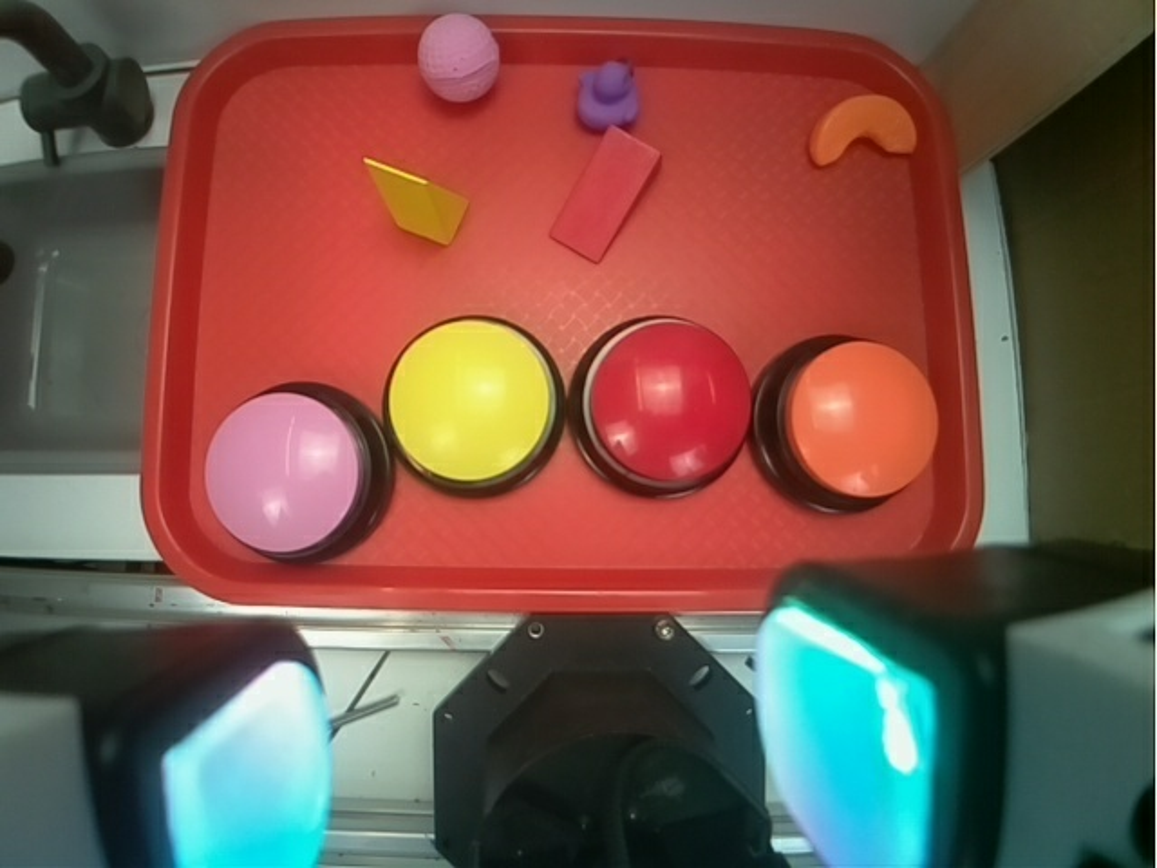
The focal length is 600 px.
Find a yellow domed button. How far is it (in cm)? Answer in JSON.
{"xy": [472, 402], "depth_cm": 26.1}
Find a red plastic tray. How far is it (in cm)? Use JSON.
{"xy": [201, 273], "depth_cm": 29.7}
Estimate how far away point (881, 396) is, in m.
0.261
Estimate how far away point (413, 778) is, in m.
0.281
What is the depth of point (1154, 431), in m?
0.238
